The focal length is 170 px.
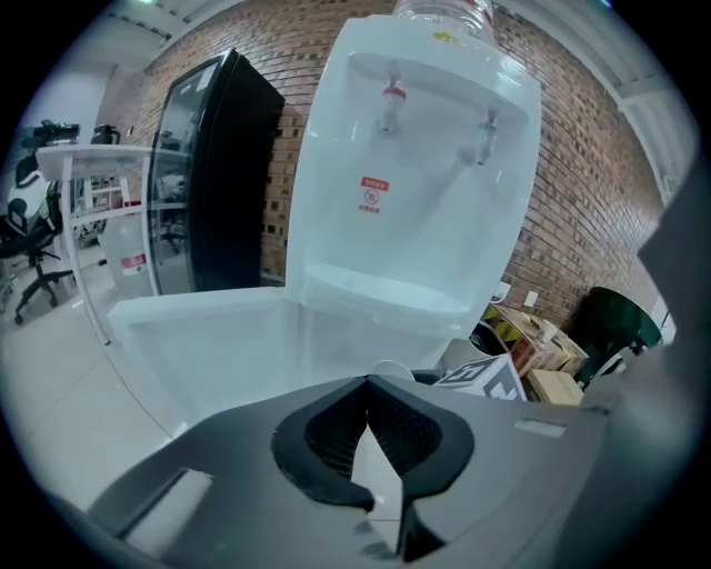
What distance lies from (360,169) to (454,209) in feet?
0.36

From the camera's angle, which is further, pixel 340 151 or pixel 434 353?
pixel 434 353

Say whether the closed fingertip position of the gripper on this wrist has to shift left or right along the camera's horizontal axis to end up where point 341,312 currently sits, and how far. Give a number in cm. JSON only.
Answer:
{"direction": "left", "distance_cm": 2.7}

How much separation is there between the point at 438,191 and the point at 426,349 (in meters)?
0.26

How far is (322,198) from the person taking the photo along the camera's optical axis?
17.0 centimetres

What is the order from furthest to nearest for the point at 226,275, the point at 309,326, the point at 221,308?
1. the point at 226,275
2. the point at 309,326
3. the point at 221,308

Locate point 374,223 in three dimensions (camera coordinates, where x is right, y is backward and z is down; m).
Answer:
(0.019, -0.183, -0.069)

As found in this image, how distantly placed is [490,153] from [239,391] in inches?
21.14

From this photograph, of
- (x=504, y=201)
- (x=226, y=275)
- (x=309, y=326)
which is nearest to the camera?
(x=504, y=201)

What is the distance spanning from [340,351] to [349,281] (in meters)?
0.16

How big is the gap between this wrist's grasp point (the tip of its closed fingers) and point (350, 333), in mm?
163

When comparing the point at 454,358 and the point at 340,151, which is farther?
the point at 454,358

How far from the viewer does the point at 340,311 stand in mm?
190

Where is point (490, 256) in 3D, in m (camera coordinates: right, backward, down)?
(0.160, -0.170, -0.035)

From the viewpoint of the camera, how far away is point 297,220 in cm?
17.8

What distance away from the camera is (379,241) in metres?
0.19

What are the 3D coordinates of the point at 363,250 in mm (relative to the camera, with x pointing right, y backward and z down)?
(7, -193, -41)

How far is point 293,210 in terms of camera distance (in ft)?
0.57

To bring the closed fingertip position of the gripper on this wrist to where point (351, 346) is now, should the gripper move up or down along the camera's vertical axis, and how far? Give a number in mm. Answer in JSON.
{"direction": "down", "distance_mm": 54}

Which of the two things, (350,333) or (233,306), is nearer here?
(233,306)

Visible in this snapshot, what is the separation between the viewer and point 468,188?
0.15m

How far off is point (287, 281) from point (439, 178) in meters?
0.22

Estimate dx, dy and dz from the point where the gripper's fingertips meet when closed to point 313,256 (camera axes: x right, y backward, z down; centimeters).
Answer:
(-6.1, -8.6, -8.8)

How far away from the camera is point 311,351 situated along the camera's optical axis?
0.972 ft

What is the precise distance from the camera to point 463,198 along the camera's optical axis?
0.15 meters

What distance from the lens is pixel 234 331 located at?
0.689 ft

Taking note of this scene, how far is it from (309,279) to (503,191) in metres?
0.25
